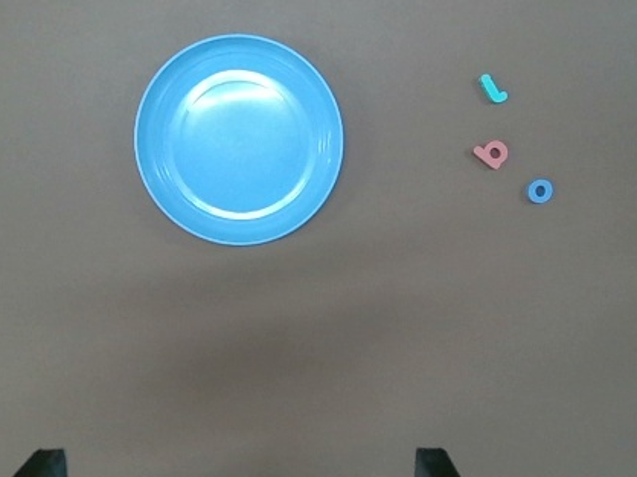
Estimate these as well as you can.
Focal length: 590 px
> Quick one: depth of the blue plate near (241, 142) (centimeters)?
57.9
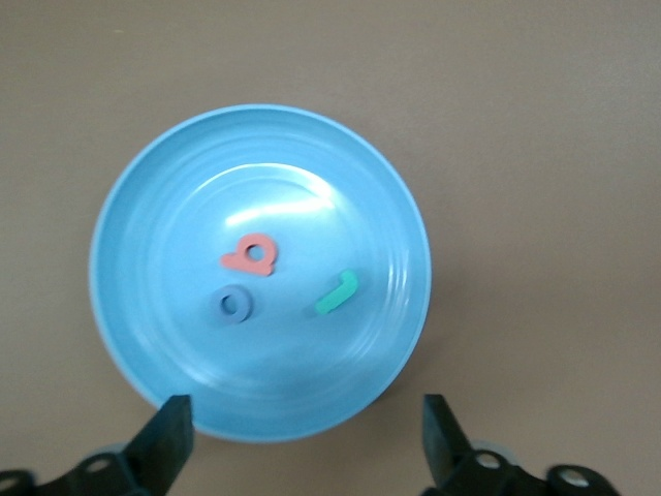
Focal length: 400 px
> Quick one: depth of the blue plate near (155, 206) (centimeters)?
24.2
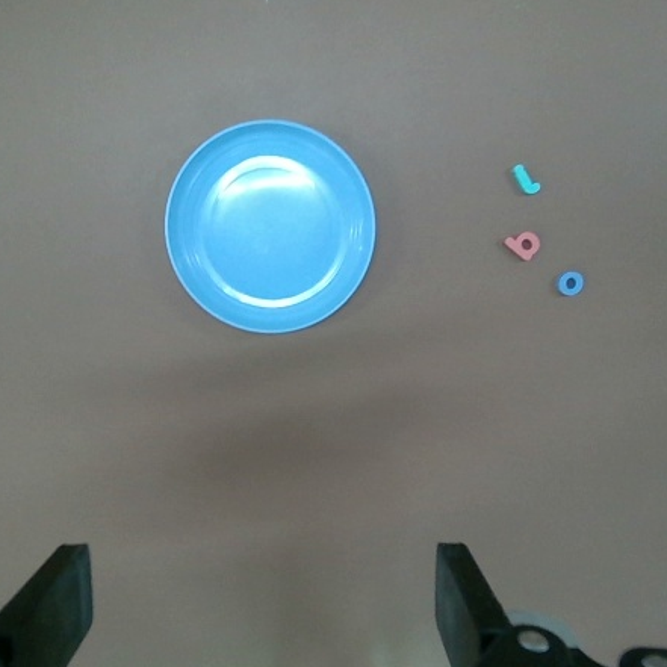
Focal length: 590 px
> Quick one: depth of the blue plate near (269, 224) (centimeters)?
57.0
